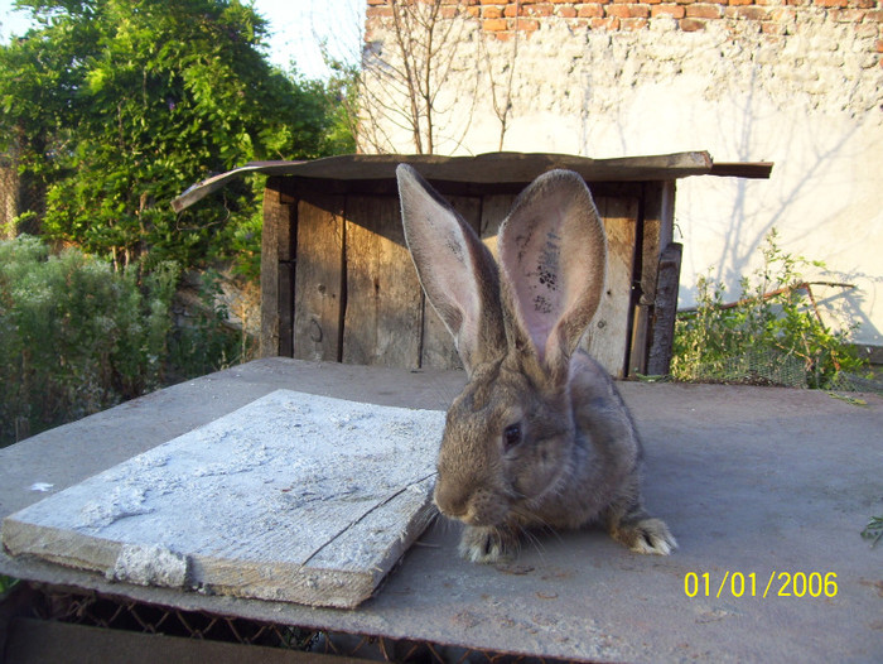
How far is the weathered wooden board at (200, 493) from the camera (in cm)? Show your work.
Edges: (5, 517), (397, 562)
True size ≈ 31.3 cm
Size in pixels = √((397 - 5)² + (562 - 517)²) = 395 px
Focal length ≈ 840 px
Depth = focal length × true size / size in pixels = 840 × 31.3 / 395 = 66.6 cm
